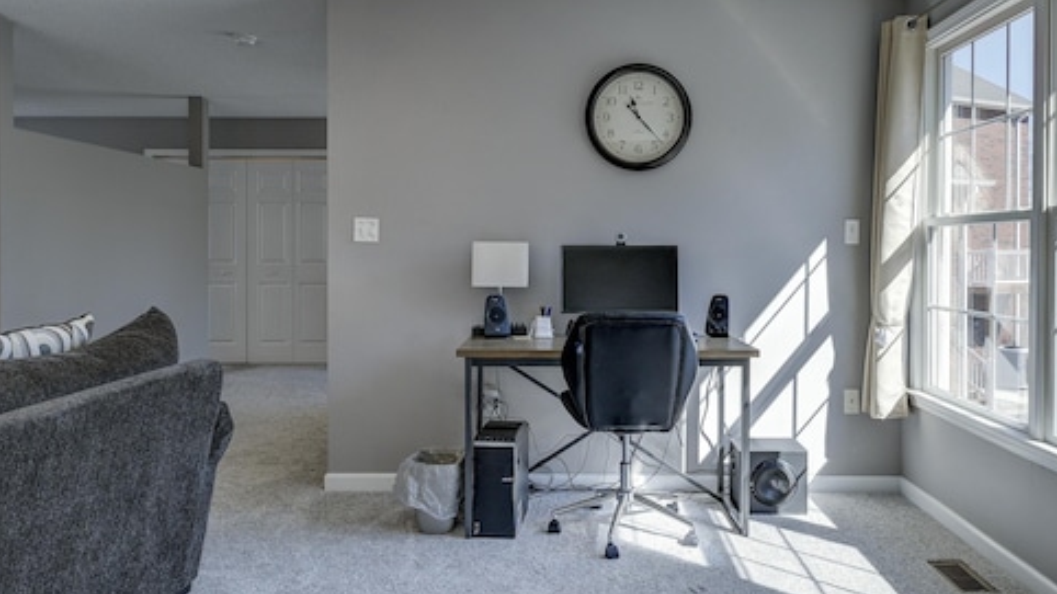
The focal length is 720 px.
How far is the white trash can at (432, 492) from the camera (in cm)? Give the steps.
Endpoints: (429, 449), (429, 534)
True span ≈ 34.3 cm
Apparent span = 534 − 449 = 85 px
Depth = focal length × true span ÷ apparent span = 720 × 34.3 ÷ 85 = 290.5 cm
